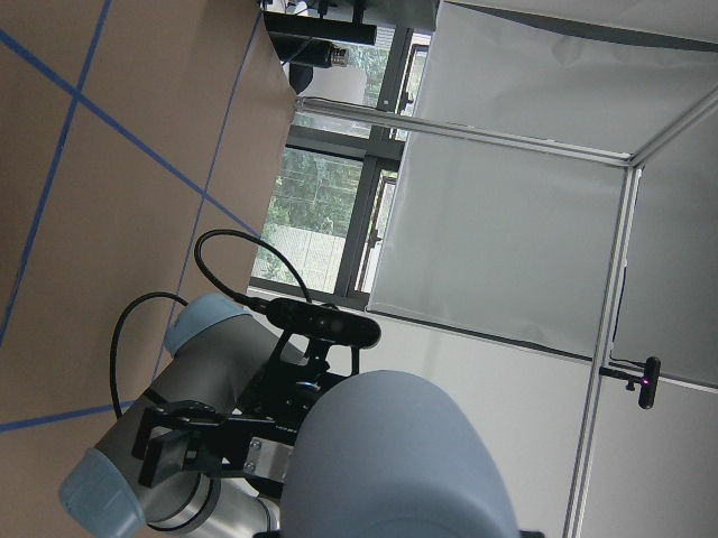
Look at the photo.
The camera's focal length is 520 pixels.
### So is pixel <246, 470> further from the camera than 370 mm, would you say? Answer in JSON.
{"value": false}

### What's the camera's distance to pixel <185, 184>? Use millimeters. Answer in JSON.
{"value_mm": 926}

### Could you estimate how far pixel <714, 481> is from the camera? Use millimeters. Answer in JSON.
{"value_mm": 2340}

### I'd like to know the distance between pixel <490, 319> and pixel <181, 437>. Use millimeters. Answer in JSON.
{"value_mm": 2429}

### Tell me how far into the scene pixel <579, 226> sits, measured from the camera. Use millimeters. Answer in JSON.
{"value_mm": 2610}

### Which sits closer to the camera, pixel <165, 271> or pixel <181, 437>, in this frame? Answer in JSON.
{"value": "pixel <181, 437>"}

### please estimate depth for pixel <490, 319>
Use millimeters. Answer in JSON.
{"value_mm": 2589}

### Please estimate how far pixel <714, 481> lies from pixel <165, 271>. Use millimeters. Answer in JSON.
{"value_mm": 2592}

